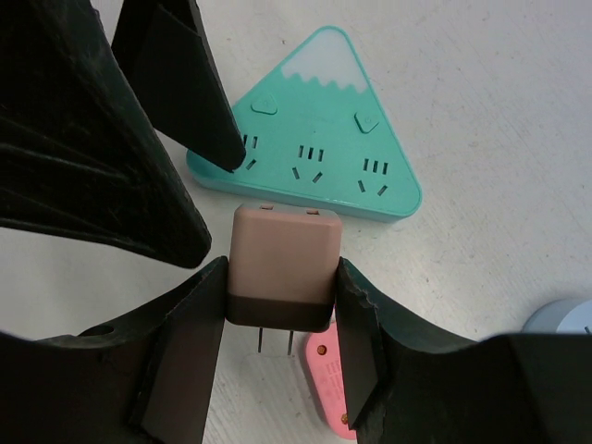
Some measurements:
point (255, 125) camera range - 225 millimetres.
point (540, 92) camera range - 301 millimetres.
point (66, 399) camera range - 49 millimetres.
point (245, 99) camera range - 226 millimetres.
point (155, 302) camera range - 98 millimetres.
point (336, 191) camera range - 225 millimetres.
